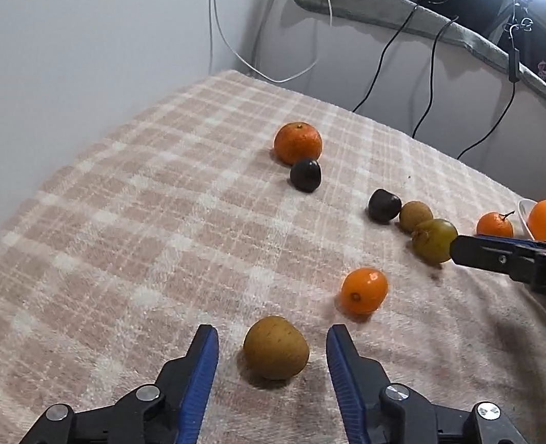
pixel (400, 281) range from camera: 18 cm
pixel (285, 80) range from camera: 57 cm
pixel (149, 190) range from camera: 19 cm
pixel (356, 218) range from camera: 22 cm
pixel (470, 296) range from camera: 19 cm
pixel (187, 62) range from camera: 33 cm
